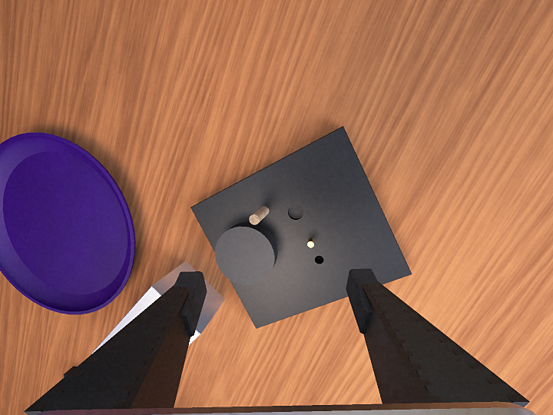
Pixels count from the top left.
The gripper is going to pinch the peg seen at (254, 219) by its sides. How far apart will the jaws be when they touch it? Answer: 7 mm
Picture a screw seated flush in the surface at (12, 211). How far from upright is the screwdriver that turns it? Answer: 0 deg
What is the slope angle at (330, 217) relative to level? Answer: 0 deg
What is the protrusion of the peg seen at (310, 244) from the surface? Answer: 9 mm
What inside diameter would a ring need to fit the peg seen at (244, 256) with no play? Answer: 46 mm
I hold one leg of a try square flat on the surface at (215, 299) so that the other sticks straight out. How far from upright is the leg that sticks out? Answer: 90 deg
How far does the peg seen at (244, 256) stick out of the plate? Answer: 13 mm
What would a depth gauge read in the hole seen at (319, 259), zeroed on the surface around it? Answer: 9 mm
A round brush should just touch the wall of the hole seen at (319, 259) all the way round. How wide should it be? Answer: 7 mm
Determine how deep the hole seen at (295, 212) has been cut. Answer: 4 mm
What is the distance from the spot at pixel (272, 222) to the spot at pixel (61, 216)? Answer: 204 mm
